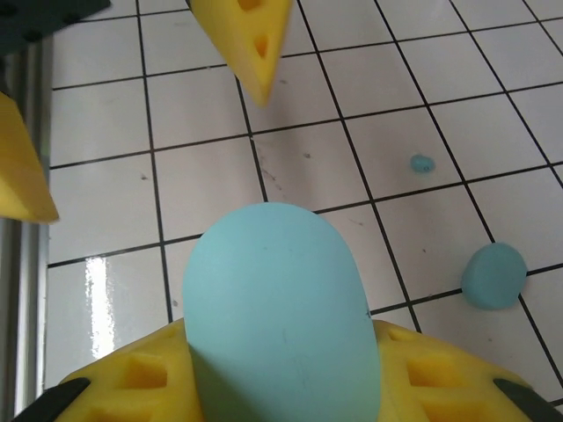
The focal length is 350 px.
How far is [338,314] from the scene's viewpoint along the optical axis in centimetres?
7.4

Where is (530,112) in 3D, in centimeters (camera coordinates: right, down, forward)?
(28.1, -11.6, 38.8)

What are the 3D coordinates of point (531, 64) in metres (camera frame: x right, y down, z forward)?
(0.304, -0.182, 0.417)

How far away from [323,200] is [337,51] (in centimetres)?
19.9

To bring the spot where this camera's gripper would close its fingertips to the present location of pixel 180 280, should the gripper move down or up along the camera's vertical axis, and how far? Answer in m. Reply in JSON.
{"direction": "down", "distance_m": 0.022}

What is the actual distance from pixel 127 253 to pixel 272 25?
0.857 ft

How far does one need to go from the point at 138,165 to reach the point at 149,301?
13.4cm

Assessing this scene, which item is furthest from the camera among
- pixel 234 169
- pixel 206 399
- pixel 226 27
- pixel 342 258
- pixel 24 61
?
pixel 24 61

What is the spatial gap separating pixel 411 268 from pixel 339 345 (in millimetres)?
261

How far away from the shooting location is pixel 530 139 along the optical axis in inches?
14.71

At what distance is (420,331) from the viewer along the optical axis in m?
0.29

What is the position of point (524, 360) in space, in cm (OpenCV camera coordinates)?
(20.2, 12.0, 28.5)

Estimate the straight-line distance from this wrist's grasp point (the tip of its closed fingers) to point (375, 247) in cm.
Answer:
24.0

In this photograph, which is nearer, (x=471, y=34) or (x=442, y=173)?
(x=442, y=173)

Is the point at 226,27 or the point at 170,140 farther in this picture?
the point at 170,140

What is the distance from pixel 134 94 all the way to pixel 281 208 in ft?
1.18

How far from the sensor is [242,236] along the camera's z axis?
78 mm

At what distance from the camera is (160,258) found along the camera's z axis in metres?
0.30

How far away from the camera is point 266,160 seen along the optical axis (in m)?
0.35

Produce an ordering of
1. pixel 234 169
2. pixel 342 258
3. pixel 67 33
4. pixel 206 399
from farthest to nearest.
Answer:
pixel 67 33, pixel 234 169, pixel 342 258, pixel 206 399

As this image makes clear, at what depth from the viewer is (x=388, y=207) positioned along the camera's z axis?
33.4 cm

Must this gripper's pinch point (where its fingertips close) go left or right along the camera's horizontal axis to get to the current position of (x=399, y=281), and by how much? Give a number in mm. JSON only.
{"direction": "right", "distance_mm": 103}

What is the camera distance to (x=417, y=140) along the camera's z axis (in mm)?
366

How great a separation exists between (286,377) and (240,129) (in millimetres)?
319

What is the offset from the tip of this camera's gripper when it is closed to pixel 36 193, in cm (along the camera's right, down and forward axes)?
(-7.2, -4.0, 0.5)

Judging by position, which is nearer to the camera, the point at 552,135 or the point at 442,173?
the point at 442,173

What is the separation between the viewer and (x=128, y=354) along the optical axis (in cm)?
7.0
